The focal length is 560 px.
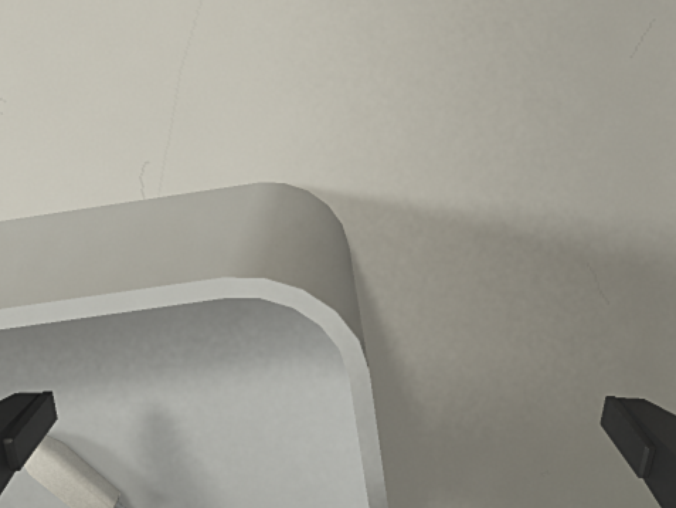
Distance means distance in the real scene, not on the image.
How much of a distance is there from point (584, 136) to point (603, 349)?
6.0cm

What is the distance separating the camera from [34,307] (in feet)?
0.273

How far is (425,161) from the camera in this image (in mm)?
135

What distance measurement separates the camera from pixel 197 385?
15.2 cm

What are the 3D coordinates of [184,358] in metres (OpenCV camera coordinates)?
(-0.041, 0.028, 0.149)

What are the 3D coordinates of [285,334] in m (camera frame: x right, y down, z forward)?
(-0.014, 0.021, 0.147)

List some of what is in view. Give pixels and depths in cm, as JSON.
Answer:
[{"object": "plug", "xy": [71, 477], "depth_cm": 15.3}]

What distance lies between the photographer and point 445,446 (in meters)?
0.167

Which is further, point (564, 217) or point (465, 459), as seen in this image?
point (465, 459)

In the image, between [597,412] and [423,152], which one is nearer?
[423,152]

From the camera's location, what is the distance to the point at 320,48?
0.125 m

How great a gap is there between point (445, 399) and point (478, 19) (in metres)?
0.100

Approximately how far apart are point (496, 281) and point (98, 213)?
10.1cm

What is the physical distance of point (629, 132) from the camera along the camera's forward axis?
0.441 feet

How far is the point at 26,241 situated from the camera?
115mm

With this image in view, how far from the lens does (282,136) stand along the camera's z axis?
0.131 m

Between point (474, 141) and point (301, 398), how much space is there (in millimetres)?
82
